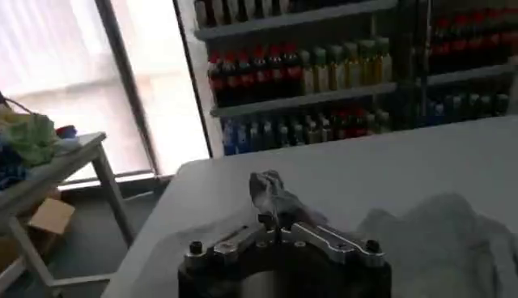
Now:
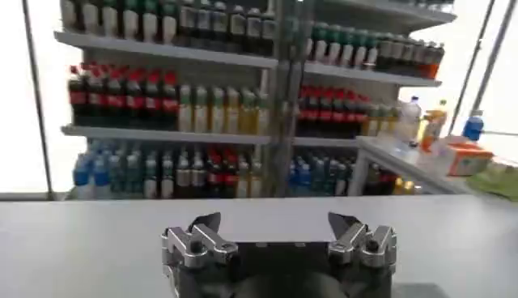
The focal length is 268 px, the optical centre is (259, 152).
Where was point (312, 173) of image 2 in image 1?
[447, 114]
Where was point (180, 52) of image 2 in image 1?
[297, 17]
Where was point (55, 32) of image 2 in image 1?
[194, 32]
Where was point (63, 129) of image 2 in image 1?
[211, 112]
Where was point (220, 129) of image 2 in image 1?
[343, 85]
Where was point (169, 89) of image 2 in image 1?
[291, 57]
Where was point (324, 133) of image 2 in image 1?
[459, 66]
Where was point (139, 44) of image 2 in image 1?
[260, 21]
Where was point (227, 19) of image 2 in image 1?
out of view
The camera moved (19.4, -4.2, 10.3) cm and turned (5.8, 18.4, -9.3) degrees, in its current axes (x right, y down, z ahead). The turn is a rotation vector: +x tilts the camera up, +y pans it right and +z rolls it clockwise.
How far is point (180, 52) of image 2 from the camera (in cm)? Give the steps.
Match in image 1: (297, 17)
Lens distortion: small
Without the rotation = (297, 17) rotated by (-5.8, -18.4, 9.3) degrees = (229, 51)
Shift in x = 229 - 180 = 49 px
Pixels from centre = 229 - 259 = -30 px
Depth = (focal length * move right - pixels from centre * move ahead) / shift = (268 * 19.4 - (-30) * 10.3) / 49 = (5199.2 - (-309)) / 49 = 5508.2 / 49 = 112.4 cm
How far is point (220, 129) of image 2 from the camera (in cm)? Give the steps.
Match in image 1: (343, 85)
Lens distortion: small
Without the rotation = (343, 85) rotated by (-5.8, -18.4, 9.3) degrees = (261, 123)
Shift in x = 261 - 220 = 41 px
Pixels from centre = 261 - 259 = 2 px
Depth = (focal length * move right - pixels from centre * move ahead) / shift = (268 * 19.4 - 2 * 10.3) / 41 = (5199.2 - 20.6) / 41 = 5178.6 / 41 = 126.3 cm
